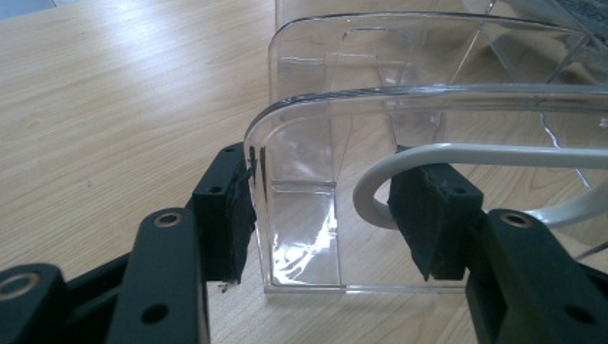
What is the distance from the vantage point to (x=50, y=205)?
0.21 metres

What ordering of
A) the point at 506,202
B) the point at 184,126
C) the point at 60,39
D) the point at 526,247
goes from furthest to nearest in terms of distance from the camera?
the point at 60,39
the point at 184,126
the point at 506,202
the point at 526,247

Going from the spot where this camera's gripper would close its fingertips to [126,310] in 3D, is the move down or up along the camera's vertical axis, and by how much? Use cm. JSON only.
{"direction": "down", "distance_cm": 2.1}

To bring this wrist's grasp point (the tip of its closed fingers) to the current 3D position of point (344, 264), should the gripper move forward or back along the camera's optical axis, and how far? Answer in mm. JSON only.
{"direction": "forward", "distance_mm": 85}

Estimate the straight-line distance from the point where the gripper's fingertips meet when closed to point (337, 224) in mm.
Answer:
108

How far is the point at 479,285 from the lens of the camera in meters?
0.07

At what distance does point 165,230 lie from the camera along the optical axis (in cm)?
7.1

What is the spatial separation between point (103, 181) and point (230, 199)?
0.19 m

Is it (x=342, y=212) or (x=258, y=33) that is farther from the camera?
(x=258, y=33)

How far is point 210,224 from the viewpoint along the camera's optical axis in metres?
0.08

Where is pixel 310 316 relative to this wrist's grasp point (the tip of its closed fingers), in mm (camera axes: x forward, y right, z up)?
(65, -6, -80)

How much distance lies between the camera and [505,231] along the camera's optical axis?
0.07 meters

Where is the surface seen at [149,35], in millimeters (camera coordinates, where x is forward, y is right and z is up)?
(344, -172, 153)

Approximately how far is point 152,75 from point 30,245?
0.587ft

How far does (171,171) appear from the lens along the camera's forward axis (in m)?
0.23

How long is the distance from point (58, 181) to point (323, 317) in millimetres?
210

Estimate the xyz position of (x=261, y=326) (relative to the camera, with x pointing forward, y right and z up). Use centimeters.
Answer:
(17.3, -2.4, -8.6)

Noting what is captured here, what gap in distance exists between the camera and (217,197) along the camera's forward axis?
0.08 m

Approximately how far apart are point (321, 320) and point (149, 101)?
0.23 meters

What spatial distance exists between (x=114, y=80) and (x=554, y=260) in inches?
13.56

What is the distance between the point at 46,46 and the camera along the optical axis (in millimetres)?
324

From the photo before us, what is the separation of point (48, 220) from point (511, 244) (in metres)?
0.26

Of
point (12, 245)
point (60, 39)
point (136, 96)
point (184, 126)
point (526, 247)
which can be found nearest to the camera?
point (526, 247)

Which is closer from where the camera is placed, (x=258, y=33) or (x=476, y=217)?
(x=476, y=217)

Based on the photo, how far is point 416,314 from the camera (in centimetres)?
18.0

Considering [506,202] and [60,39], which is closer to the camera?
[506,202]

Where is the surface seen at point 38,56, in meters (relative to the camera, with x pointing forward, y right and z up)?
(0.312, -0.269, 0.117)
